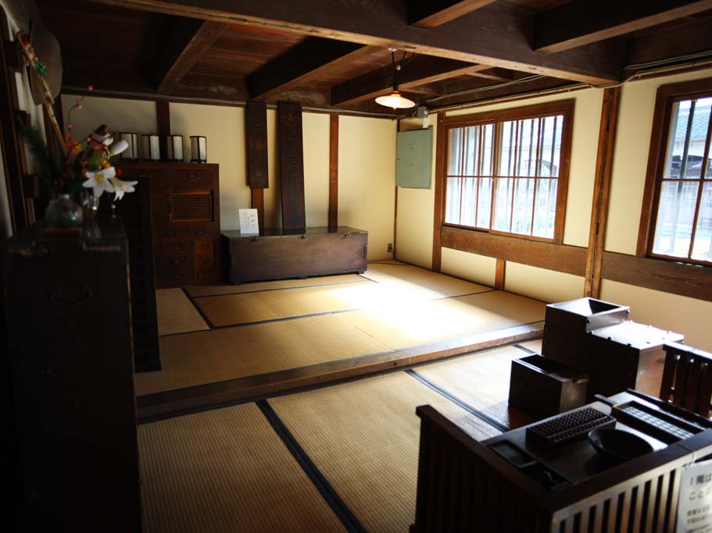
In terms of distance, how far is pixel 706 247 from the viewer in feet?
11.7

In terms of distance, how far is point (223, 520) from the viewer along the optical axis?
181 centimetres

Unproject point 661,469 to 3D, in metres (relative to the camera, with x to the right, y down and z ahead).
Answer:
(0.81, 0.54, 1.30)

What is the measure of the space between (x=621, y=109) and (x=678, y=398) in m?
2.62

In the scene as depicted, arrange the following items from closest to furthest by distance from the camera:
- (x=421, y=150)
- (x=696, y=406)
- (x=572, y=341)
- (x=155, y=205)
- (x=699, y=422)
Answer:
(x=699, y=422) < (x=696, y=406) < (x=572, y=341) < (x=155, y=205) < (x=421, y=150)

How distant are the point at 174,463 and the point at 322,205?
15.1 ft

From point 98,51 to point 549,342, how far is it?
4.46 meters

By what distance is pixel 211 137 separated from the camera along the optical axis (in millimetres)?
5544

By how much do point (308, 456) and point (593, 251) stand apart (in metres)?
3.28

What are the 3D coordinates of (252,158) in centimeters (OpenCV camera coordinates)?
(-124, -130, 572)

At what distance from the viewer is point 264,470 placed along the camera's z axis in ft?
6.97

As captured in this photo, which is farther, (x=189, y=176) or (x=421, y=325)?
(x=189, y=176)

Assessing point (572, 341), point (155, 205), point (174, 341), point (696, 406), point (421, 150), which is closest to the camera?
point (696, 406)

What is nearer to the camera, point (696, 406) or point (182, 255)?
point (696, 406)

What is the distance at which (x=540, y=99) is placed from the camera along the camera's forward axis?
4.70 metres

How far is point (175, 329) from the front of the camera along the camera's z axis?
375 cm

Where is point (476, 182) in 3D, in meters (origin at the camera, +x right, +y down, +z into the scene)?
(1.38, -0.96, 5.54)

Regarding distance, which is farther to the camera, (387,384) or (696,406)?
(387,384)

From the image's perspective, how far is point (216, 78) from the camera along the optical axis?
5329 mm

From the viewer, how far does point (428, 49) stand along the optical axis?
2950 mm

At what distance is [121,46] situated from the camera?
4082 millimetres

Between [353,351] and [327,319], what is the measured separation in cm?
79

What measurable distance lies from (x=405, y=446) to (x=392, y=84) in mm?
3112
